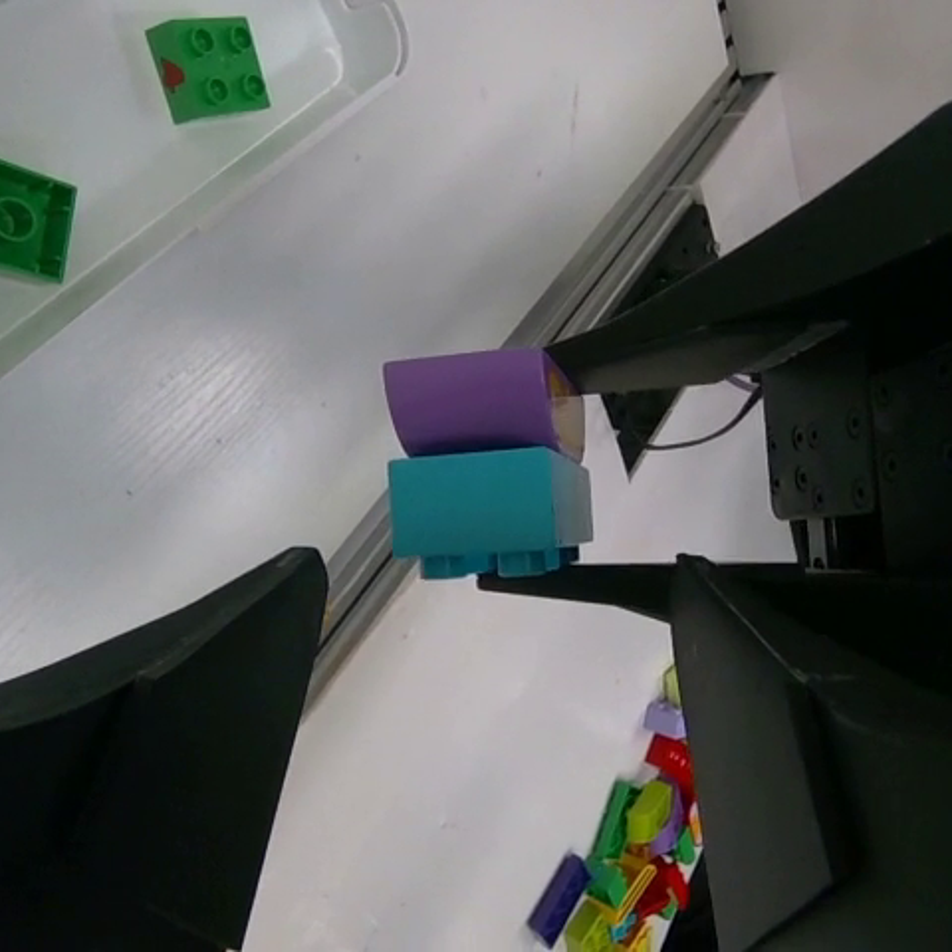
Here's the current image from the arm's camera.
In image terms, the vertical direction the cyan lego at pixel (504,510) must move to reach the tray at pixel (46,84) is up.
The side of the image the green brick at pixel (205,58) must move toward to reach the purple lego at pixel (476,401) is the right.
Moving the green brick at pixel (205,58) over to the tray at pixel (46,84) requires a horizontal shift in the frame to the left.
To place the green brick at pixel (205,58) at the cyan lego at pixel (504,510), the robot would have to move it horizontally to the right in the image.
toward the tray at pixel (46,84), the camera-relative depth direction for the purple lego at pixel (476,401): farther
